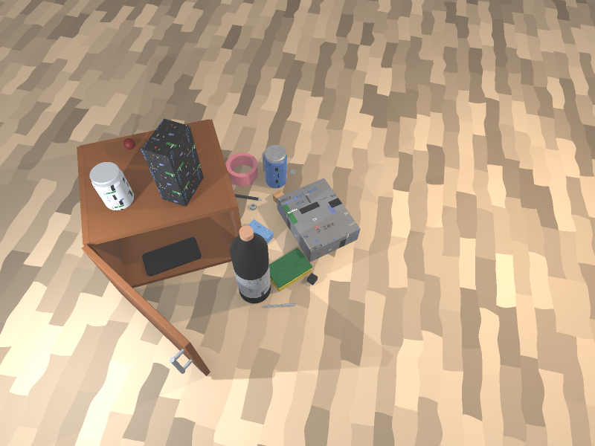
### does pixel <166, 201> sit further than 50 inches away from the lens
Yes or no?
no

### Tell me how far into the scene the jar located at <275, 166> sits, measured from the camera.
about 48.5 inches

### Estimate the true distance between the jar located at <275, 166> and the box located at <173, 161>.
about 17.1 inches

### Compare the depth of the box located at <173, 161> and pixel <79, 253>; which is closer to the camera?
the box located at <173, 161>

